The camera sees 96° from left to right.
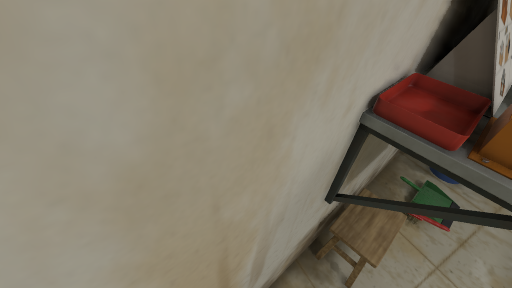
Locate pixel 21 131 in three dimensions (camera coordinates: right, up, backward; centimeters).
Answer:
(-12.3, 0.7, -12.1)

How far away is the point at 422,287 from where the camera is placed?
41.05 inches

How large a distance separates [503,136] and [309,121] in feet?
1.118

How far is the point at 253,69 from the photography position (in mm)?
212

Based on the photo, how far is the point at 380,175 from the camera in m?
1.536

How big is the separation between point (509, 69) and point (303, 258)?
998 mm

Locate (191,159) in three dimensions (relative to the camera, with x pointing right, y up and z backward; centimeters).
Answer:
(-6.2, -1.5, -22.2)

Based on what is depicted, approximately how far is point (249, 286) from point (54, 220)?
2.276 feet

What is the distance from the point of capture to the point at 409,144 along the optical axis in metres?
0.468

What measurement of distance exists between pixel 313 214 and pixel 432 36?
601mm

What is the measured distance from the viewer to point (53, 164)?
14.0cm

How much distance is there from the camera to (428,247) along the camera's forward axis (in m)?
1.186

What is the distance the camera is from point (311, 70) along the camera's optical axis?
280 millimetres

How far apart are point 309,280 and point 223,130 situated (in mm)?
1051

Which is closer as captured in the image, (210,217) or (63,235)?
(63,235)

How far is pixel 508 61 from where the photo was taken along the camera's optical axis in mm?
592

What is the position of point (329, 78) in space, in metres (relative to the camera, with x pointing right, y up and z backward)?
(0.103, 0.092, -0.323)

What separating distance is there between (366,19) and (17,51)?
0.344m

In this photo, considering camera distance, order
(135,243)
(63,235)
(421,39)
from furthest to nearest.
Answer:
(421,39) → (135,243) → (63,235)

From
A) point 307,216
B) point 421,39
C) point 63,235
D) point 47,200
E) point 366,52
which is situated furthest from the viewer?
point 307,216

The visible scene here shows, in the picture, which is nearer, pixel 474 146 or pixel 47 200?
pixel 47 200

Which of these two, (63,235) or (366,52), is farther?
(366,52)

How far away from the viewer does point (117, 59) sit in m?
0.133
